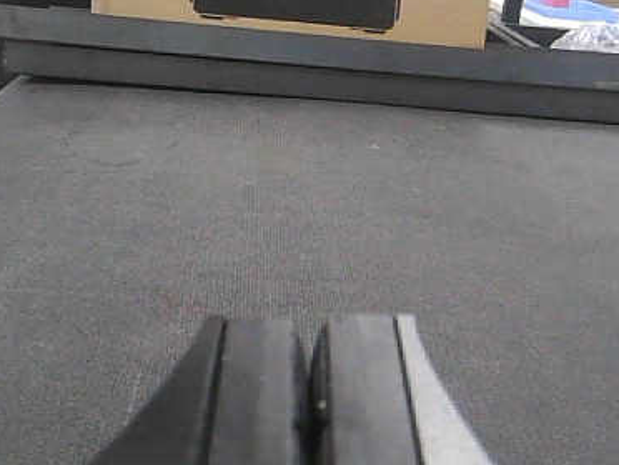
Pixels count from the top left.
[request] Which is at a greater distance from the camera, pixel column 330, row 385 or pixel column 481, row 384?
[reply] pixel column 481, row 384
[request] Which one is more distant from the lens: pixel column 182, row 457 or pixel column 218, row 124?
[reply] pixel column 218, row 124
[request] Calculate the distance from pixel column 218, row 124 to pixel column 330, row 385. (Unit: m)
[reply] 0.731
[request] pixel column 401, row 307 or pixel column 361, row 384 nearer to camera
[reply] pixel column 361, row 384
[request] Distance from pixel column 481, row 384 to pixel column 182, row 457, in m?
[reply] 0.357
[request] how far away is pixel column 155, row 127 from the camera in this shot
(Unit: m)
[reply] 0.783
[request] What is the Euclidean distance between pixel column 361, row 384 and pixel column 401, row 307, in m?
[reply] 0.395
